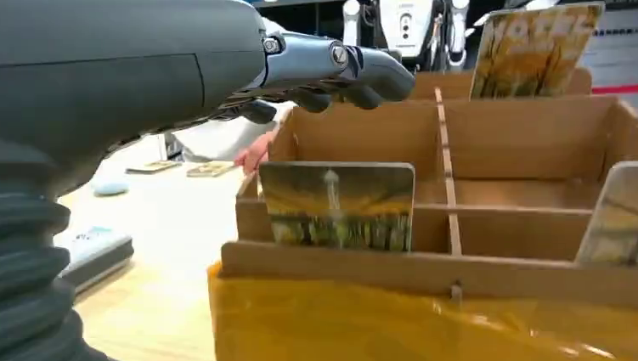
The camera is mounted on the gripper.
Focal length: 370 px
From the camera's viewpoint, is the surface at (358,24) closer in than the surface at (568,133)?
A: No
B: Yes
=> A
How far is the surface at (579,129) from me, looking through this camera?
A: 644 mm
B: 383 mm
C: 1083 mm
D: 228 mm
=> D
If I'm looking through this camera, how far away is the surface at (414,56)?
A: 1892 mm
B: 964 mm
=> A
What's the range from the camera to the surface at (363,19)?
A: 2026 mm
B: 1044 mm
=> A
